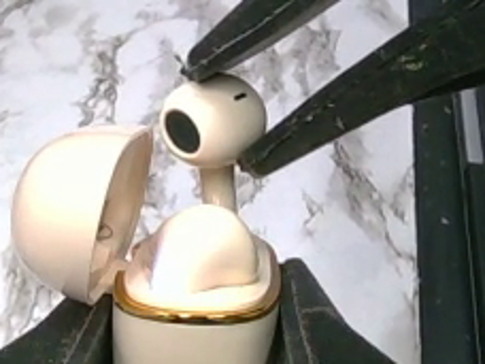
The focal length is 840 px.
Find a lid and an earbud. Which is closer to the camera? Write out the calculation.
Lid: at (84, 188), depth ~ 10.4 cm
Earbud: at (211, 118), depth ~ 13.0 cm
Compare the depths: 10.4 < 13.0
Closer to the camera: lid
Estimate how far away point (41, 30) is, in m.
0.584
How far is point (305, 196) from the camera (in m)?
0.489
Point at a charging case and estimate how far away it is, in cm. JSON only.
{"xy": [192, 358], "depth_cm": 10.2}
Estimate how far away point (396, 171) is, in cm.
50.9
